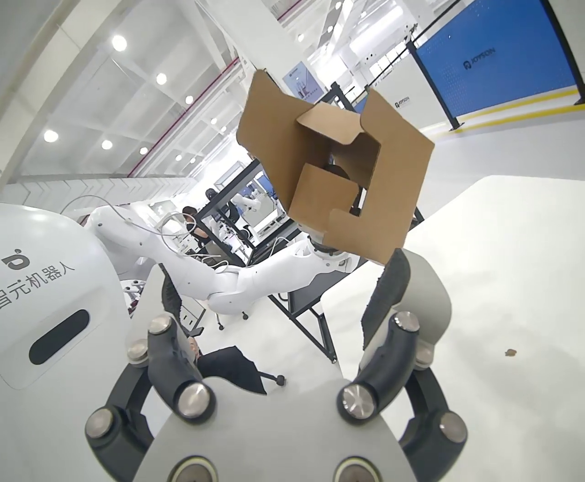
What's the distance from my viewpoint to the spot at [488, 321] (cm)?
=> about 32.0 cm
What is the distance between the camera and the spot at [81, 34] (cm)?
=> about 303.2 cm
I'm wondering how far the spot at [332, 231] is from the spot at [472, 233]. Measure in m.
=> about 0.496 m
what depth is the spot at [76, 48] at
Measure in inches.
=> about 122.8 in
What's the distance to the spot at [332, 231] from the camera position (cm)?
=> about 14.7 cm
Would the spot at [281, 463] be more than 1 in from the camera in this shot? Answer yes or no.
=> yes
